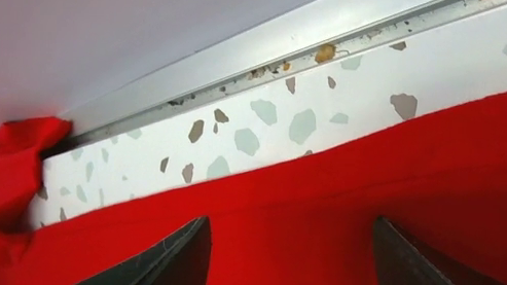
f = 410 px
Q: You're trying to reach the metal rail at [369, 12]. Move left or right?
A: Right
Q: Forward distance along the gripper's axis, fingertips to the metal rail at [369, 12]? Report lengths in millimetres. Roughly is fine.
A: 62 mm
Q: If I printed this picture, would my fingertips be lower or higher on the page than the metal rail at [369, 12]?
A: Lower
